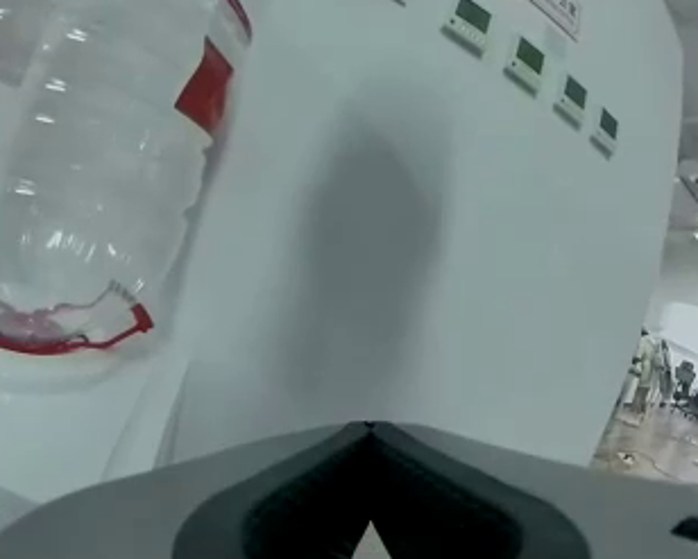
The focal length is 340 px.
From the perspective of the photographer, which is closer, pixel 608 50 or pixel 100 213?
pixel 100 213

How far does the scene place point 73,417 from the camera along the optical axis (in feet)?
0.66

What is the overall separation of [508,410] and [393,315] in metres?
0.33

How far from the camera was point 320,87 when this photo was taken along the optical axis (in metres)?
0.41

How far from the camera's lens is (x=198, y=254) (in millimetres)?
407

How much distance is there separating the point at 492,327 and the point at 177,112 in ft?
1.77

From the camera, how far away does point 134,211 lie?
234 mm

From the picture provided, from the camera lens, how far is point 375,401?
1.668 feet

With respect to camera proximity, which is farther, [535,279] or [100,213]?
[535,279]

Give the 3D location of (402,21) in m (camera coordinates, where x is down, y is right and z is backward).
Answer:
(-0.384, 0.075, -0.427)

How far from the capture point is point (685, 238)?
3.38 metres

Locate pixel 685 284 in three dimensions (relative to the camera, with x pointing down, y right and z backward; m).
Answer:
(0.135, 4.860, -3.696)

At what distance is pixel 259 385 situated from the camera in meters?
0.45

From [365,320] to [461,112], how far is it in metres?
0.35

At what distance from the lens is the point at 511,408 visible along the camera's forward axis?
0.60m

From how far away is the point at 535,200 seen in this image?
543mm

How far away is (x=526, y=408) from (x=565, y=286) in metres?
0.26

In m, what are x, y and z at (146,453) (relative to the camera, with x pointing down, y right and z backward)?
(0.125, -0.145, -0.214)

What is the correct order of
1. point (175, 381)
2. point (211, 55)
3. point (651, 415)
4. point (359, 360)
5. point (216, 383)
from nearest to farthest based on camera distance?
point (211, 55) < point (175, 381) < point (216, 383) < point (359, 360) < point (651, 415)

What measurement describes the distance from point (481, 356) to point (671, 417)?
227.38 inches

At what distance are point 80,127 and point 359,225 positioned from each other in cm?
34.2

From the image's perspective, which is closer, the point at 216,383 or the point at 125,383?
the point at 125,383

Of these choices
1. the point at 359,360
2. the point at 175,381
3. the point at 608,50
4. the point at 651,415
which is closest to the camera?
the point at 175,381
